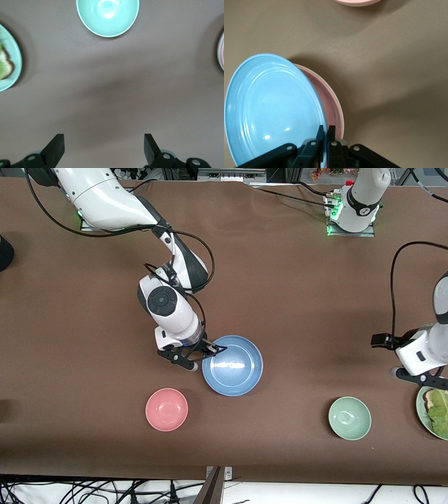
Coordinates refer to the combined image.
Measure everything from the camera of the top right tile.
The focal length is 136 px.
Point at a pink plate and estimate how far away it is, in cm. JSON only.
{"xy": [333, 105], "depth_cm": 21.4}
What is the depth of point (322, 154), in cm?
12.8
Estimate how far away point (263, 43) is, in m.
0.252
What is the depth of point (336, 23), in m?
0.213
